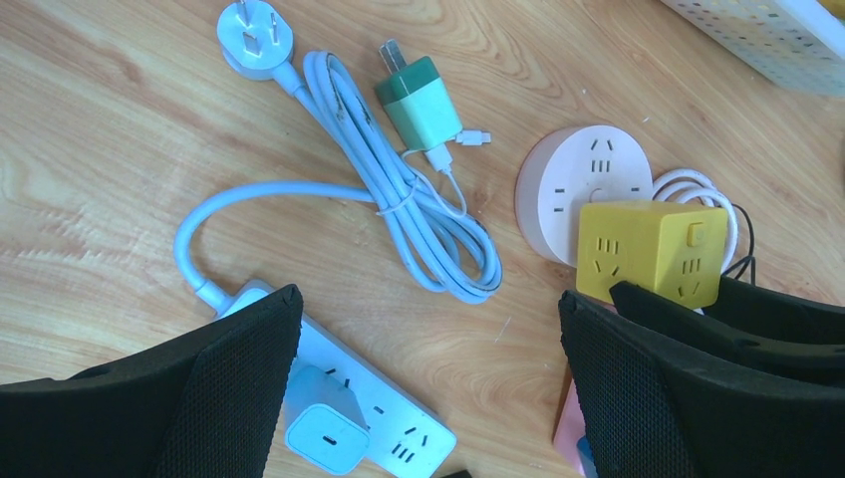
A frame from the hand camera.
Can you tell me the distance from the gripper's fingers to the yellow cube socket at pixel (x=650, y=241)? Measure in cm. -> 14.5
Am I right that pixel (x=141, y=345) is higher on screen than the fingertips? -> no
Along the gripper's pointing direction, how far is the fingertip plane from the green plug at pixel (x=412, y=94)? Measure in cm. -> 12.4
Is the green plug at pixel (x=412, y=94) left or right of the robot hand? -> left
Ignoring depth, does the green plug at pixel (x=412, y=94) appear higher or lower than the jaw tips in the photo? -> higher
